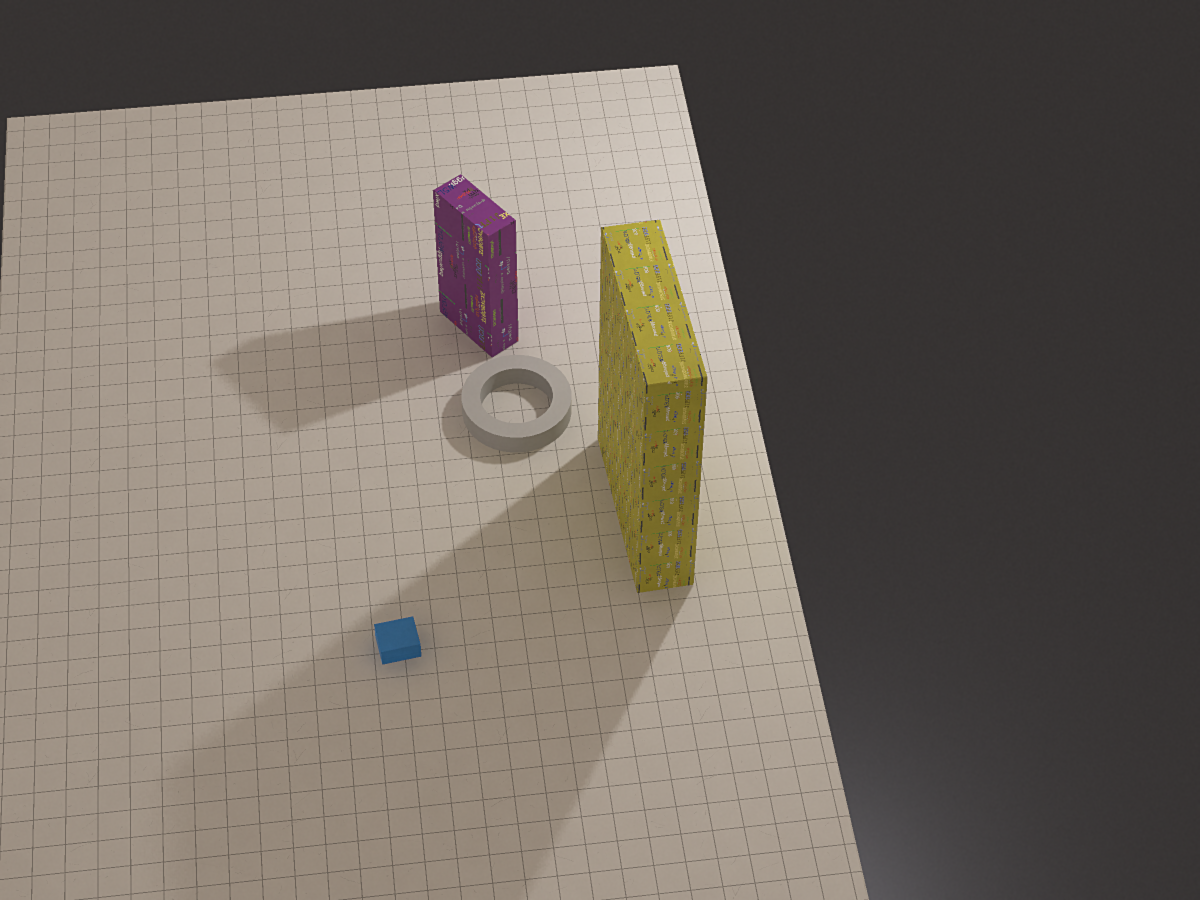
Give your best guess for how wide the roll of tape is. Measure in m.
0.11
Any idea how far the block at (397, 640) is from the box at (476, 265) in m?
0.42
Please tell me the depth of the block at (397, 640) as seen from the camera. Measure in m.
2.30
